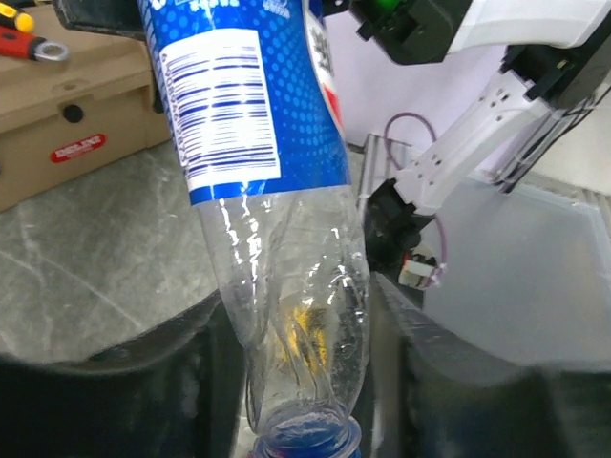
The surface at x=4, y=279 sits 53.9 centimetres from the camera.
Between the surface at x=143, y=118 and the surface at x=351, y=276, the greater distance from the camera belongs to the surface at x=143, y=118.
The camera sees the surface at x=543, y=246 at a depth of 77.2 centimetres.
The estimated depth of the surface at x=411, y=40 from the camera is 26.6 centimetres.
